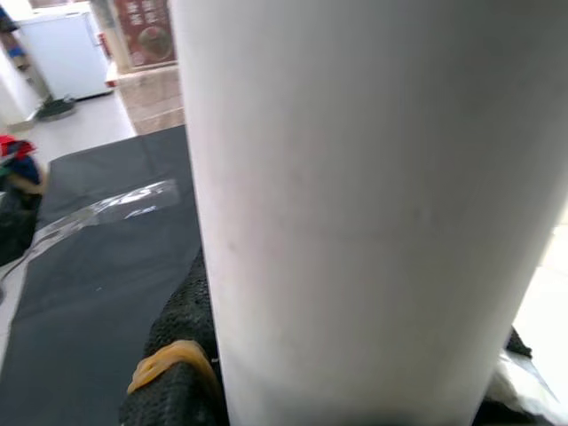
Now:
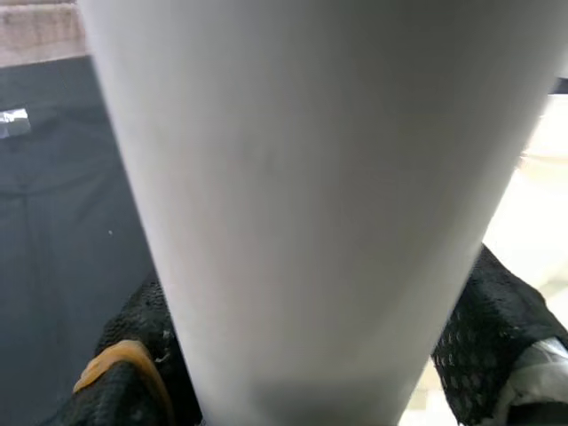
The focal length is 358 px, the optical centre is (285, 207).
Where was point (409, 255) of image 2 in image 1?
out of view
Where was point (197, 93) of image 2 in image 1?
out of view
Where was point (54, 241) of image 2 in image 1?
hidden
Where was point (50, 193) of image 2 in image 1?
[191, 271]
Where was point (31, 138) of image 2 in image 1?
[172, 211]
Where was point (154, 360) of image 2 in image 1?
on the gripper
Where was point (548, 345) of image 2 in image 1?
out of view
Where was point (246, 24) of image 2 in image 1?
out of view
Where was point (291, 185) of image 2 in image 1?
out of view
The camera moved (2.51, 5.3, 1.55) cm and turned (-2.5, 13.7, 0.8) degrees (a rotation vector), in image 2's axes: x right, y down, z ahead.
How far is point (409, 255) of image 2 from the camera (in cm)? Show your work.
Match in image 1: out of view, so can't triangulate
Depth ≈ 5.1 cm
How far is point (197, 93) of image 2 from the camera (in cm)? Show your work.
Match in image 1: out of view, so can't triangulate
Depth ≈ 4.3 cm
